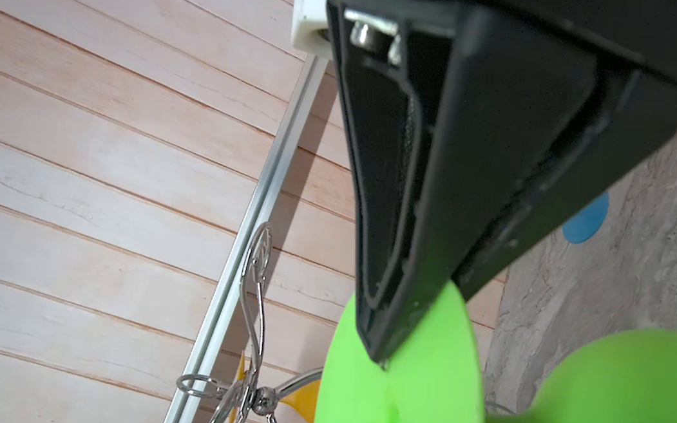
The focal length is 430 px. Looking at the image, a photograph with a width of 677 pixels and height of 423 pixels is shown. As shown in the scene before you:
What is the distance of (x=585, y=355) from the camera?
12.7cm

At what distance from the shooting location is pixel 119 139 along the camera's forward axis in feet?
2.014

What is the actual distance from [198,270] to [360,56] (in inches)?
21.50

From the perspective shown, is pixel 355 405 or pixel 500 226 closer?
pixel 500 226

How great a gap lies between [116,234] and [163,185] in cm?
7.9

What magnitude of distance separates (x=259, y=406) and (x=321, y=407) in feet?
0.731

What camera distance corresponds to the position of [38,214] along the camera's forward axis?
584mm

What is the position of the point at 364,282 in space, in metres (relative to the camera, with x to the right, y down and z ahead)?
(0.007, 0.017, 0.105)

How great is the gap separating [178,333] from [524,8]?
0.600 metres

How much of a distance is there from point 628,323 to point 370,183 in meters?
0.407

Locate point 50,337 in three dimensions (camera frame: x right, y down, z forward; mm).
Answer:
(-331, 141, 560)

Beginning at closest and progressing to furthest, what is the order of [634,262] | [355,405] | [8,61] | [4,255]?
[355,405] → [634,262] → [4,255] → [8,61]

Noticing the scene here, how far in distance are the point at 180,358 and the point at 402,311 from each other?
1.808 feet

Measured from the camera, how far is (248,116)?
0.647 metres

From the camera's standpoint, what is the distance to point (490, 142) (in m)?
0.060

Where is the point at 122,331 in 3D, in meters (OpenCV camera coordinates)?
(-0.259, 0.140, 0.572)

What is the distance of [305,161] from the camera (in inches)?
25.61

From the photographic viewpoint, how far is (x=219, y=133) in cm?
63.6

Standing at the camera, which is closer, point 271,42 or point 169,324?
point 169,324

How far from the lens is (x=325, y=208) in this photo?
64.3 centimetres

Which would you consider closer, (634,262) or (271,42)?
(634,262)

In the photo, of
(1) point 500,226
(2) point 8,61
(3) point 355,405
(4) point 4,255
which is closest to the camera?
(1) point 500,226

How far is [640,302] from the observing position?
37.4 centimetres
